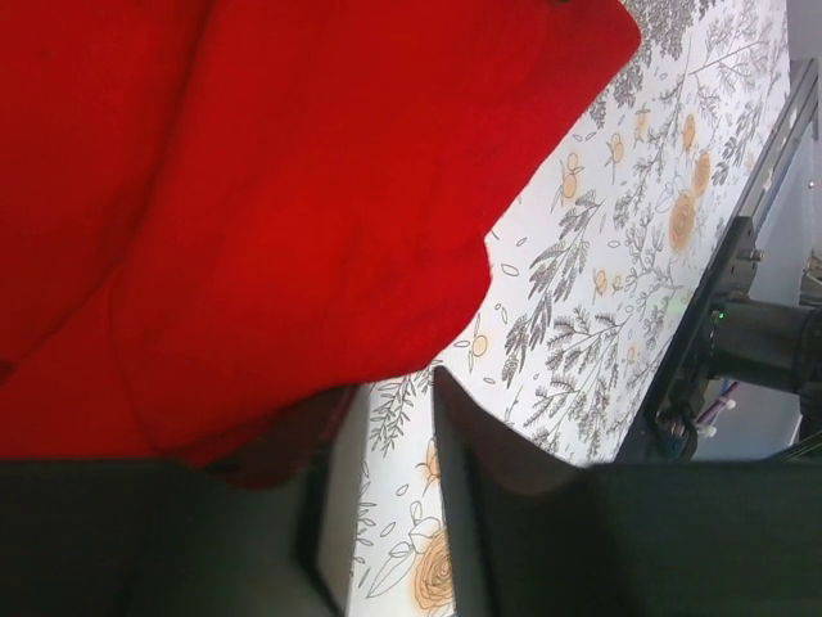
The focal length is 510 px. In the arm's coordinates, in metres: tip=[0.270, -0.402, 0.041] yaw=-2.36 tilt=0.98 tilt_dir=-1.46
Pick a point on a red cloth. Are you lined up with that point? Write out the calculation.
Red cloth: pixel (254, 192)
Going straight down, the gripper lands at: (396, 374)
Error right in the picture ≈ -0.044 m
Error up in the picture ≈ 0.051 m
Picture right, in the arm's axes = (cos(yaw), sin(yaw)) = (cos(-2.36), sin(-2.36)) = (-0.710, -0.704)
Picture up, in the arm's axes = (-sin(yaw), cos(yaw)) = (0.704, -0.710)
Move = error right × picture right + error up × picture up = -0.044 × (-0.710, -0.704) + 0.051 × (0.704, -0.710) = (0.067, -0.005) m
Goal = tip + move = (0.270, -0.402) + (0.067, -0.005) = (0.337, -0.407) m
Length of the move = √(0.067² + (-0.005)²) = 0.067 m
Lined up (within 0.02 m)? 0.067 ≥ 0.02, so no
